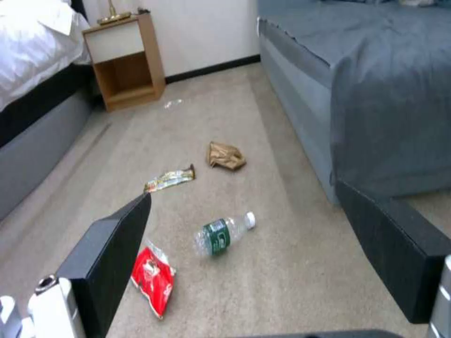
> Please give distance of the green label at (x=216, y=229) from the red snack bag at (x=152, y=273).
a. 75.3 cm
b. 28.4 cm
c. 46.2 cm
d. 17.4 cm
d
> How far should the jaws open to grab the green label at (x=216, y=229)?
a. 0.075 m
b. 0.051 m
b
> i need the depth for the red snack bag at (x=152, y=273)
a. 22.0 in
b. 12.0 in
a
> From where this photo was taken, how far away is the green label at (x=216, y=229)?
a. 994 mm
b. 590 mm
b
